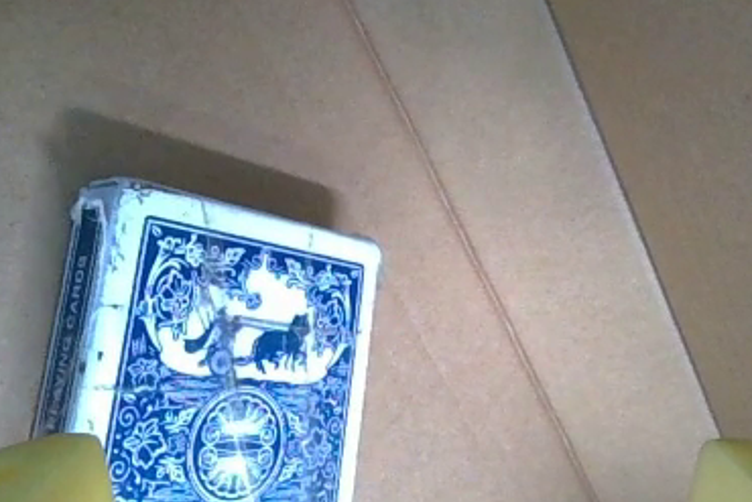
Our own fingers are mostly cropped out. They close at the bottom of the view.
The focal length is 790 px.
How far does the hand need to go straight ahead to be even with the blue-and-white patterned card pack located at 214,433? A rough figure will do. ~0.04m
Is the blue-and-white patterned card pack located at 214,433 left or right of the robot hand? Left
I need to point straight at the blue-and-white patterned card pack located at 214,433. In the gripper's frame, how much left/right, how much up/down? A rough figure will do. Left: 0.03m; down: 0.04m
